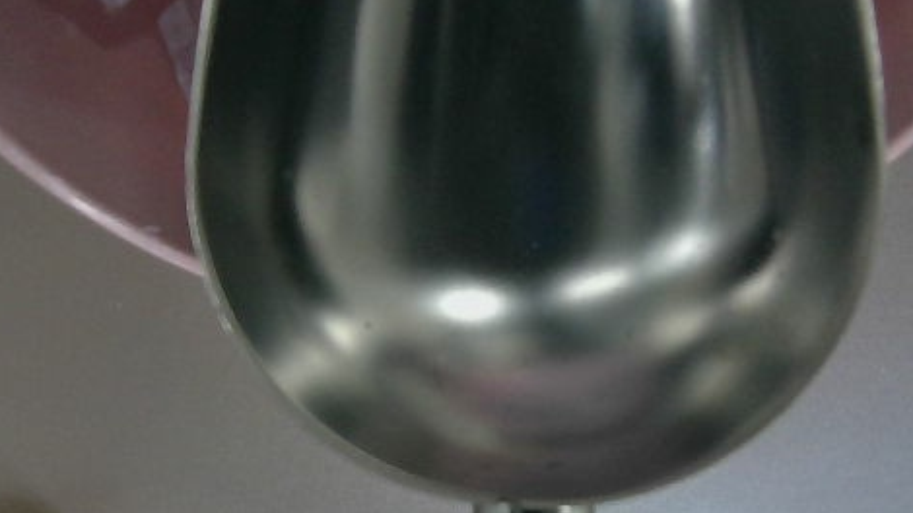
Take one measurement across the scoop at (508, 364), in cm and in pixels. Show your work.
True span ≈ 8.0 cm
Edge pixels: (263, 364), (818, 364)
Span in the image = 818 − 263 = 555 px
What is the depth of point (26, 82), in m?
0.155
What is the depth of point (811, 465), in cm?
34.9
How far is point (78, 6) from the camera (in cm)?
16.7
